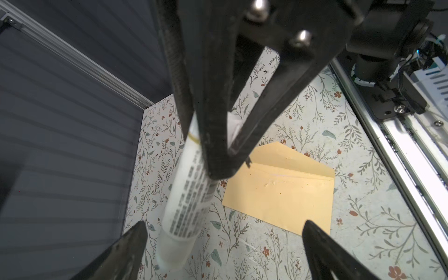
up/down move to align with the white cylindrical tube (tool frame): 23mm up.
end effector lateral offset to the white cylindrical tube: 19mm to the left.
